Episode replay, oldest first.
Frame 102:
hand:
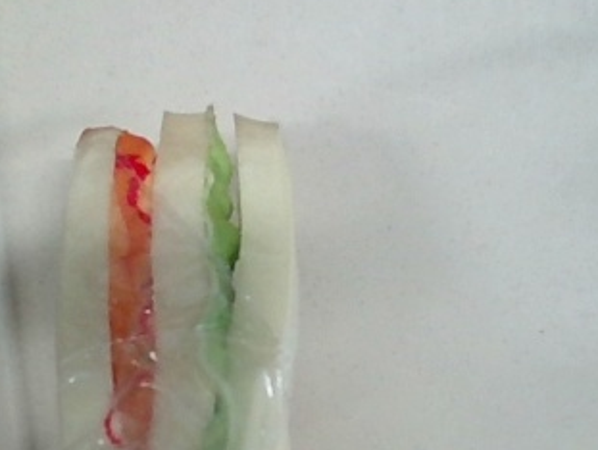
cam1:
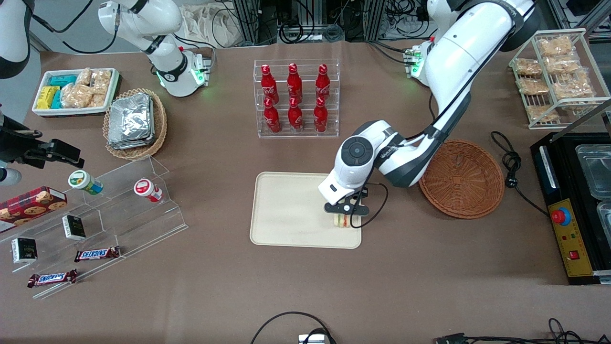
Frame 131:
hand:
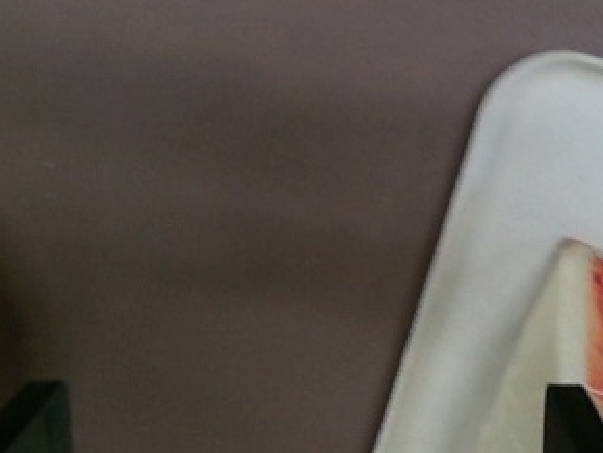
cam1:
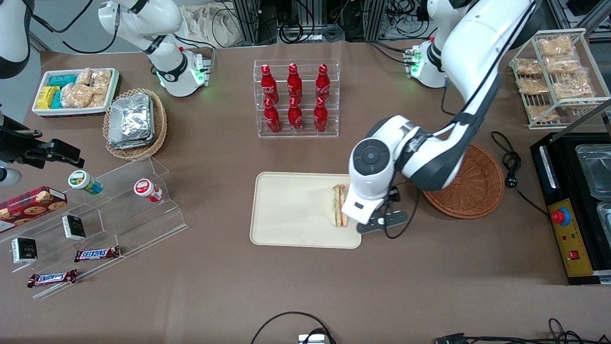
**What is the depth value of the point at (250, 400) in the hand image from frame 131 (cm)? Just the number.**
38.0

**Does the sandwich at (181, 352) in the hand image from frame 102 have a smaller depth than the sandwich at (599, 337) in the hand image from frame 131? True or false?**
True

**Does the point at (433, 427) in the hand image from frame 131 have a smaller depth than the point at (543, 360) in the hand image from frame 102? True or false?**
False

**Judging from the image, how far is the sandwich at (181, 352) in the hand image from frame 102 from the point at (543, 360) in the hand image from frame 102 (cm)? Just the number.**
15.3

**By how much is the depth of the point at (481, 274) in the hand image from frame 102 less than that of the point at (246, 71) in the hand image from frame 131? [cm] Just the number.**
11.2

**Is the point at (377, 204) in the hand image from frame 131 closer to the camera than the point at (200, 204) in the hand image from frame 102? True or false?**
False

